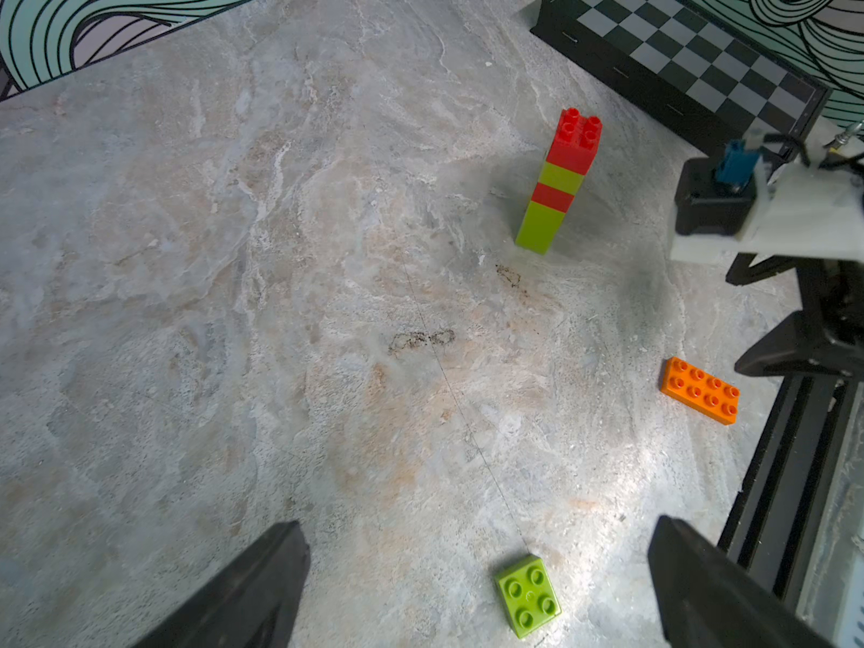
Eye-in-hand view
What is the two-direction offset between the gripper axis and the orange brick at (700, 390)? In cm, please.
19.5 centimetres right / 9.8 centimetres down.

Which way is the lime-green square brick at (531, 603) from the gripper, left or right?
Right.

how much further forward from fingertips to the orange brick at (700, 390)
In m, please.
0.197 metres.

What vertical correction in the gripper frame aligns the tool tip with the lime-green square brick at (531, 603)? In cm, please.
17.3 centimetres down.

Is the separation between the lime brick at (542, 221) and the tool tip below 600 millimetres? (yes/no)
Yes.

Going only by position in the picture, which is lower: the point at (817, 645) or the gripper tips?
The point at (817, 645).

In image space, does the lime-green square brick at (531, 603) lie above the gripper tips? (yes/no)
No.

